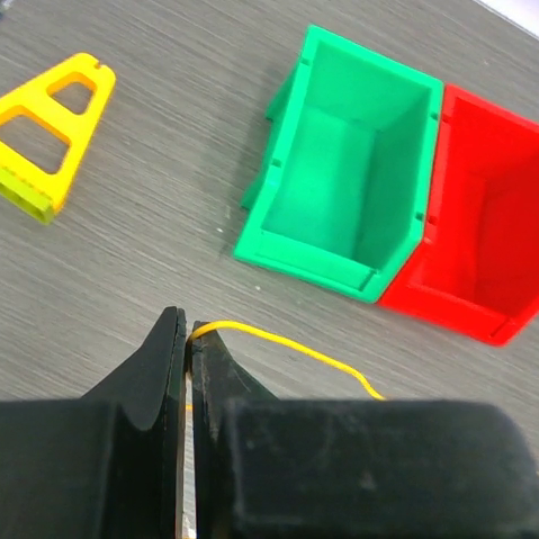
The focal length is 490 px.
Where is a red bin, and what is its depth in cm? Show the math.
Position in the image: (475, 284)
Opposite edges: (458, 330), (524, 119)
Apparent span = sqrt((524 - 458)^2 + (330 - 119)^2) = 221 px
Physical span: about 18.1 cm
Distance = focal length * physical span / apparent span = 490 * 18.1 / 221 = 40.1 cm
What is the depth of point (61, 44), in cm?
40.6
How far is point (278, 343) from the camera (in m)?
0.39
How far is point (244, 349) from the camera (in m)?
0.38
